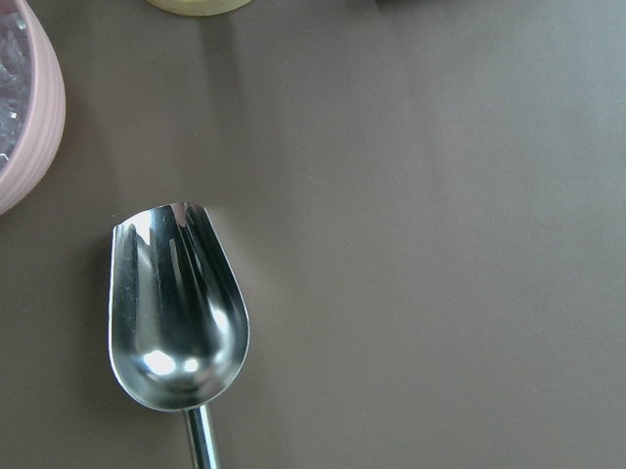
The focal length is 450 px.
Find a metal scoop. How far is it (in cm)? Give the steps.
Location: (179, 327)
Endpoints: (109, 336), (248, 336)
Apparent size = 248 - 109 = 139 px
Physical size ≈ 9.8 cm
Distance from the camera = focal length * physical size / apparent size = 450 * 9.8 / 139 = 31.7 cm
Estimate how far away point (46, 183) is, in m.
0.351
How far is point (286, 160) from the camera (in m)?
0.352
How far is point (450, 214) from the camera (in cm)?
35.1
